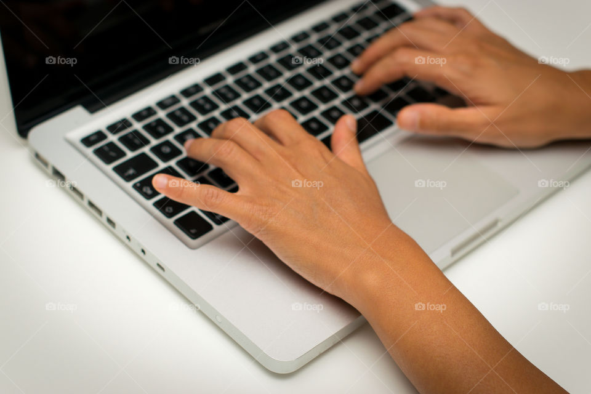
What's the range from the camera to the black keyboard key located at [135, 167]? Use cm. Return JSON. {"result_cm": 59.1}
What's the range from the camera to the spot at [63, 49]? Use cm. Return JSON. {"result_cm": 60.0}
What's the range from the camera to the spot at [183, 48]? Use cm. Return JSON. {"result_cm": 66.2}
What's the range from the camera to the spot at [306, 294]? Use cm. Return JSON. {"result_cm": 55.3}
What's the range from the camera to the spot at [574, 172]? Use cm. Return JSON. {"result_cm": 63.9}
